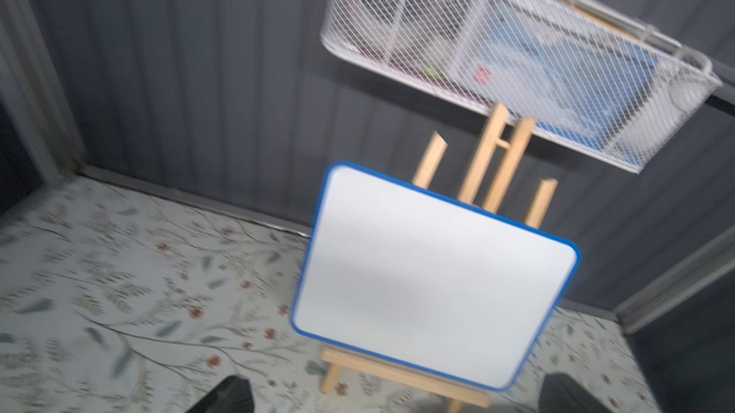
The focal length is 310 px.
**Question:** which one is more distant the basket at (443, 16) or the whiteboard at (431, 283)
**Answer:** The whiteboard.

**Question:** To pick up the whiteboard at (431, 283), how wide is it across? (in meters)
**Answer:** 0.207 meters.

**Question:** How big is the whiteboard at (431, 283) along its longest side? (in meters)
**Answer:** 0.296 meters.

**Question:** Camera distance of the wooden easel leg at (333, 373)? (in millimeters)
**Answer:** 403 millimeters.

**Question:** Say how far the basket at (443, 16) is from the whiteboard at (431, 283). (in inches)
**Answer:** 10.4 inches.

